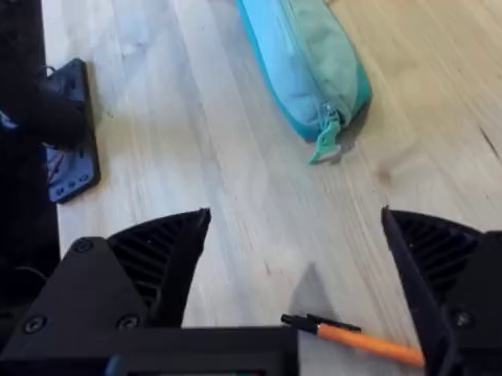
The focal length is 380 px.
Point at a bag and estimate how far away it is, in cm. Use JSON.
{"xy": [303, 48], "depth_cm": 28.4}
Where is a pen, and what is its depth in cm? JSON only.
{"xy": [334, 330], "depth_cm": 29.5}
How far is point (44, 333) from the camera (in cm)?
10.4
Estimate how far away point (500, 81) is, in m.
0.31
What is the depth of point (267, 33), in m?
0.34
